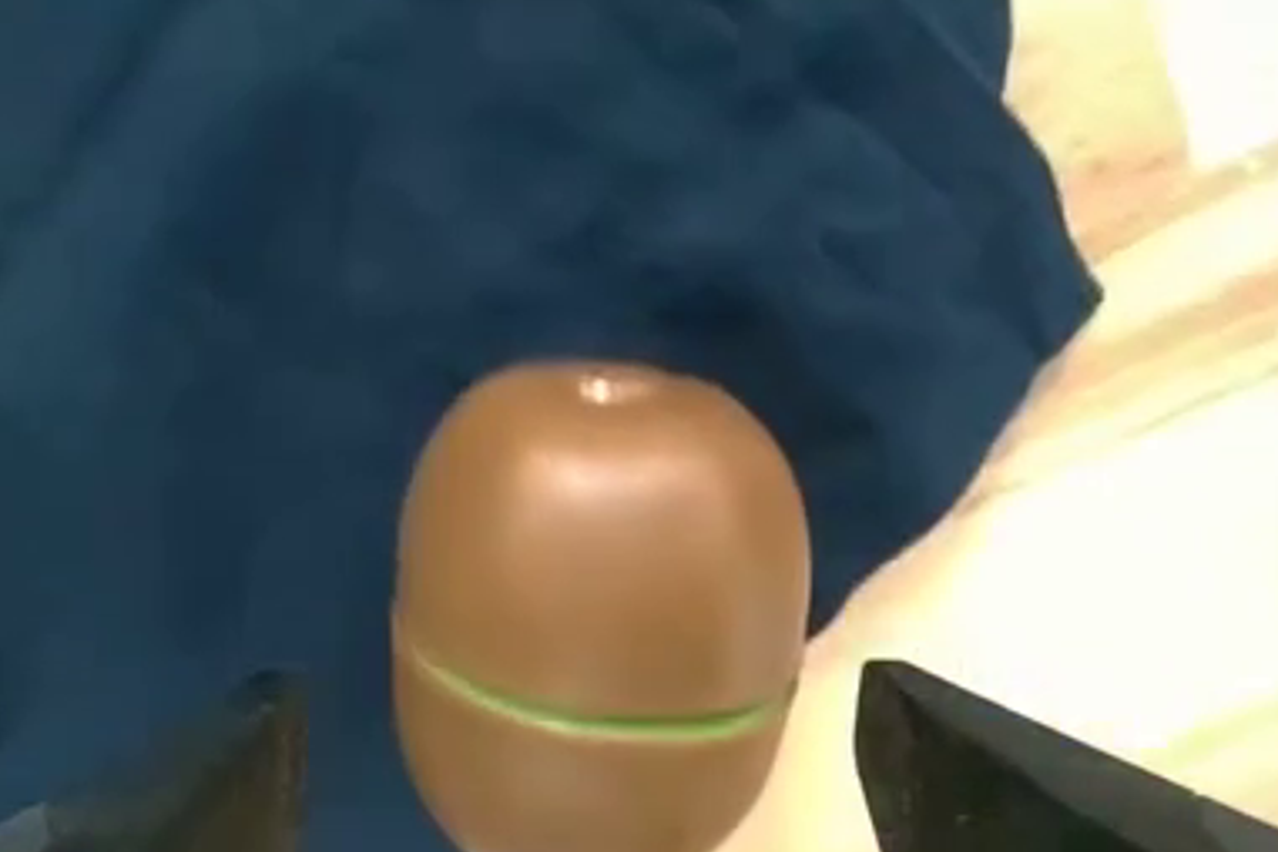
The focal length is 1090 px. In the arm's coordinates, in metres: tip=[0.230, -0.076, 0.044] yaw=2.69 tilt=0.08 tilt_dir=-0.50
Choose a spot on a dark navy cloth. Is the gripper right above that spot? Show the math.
Dark navy cloth: at (5, 320)
Going straight down, the gripper lands at: (596, 663)
Gap right in the picture ≈ -0.078 m
Gap up in the picture ≈ 0.030 m
Picture right, in the arm's axes = (cos(yaw), sin(yaw)) = (cos(2.69), sin(2.69)) = (-0.900, 0.436)
Picture up, in the arm's axes = (-sin(yaw), cos(yaw)) = (-0.436, -0.900)
Move = gap right * picture right + gap up * picture up = -0.078 * (-0.900, 0.436) + 0.030 * (-0.436, -0.900) = (0.057, -0.061) m
Goal = tip + move = (0.230, -0.076) + (0.057, -0.061) = (0.287, -0.137) m
Distance to move = sqrt(0.057^2 + (-0.061)^2) = 0.083 m
Lined up (within 0.02 m)? 0.083 >= 0.02, so no
